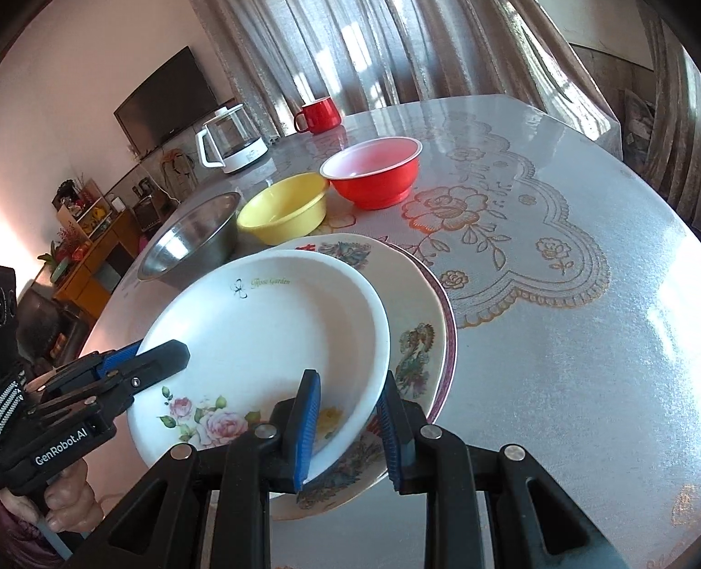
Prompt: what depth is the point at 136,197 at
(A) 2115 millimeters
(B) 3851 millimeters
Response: A

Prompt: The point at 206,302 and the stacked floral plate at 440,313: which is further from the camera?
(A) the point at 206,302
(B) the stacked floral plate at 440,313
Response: A

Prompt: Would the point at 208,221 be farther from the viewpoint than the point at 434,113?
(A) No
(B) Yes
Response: A

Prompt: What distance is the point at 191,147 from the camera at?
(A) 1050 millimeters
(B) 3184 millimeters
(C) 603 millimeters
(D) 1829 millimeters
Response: D

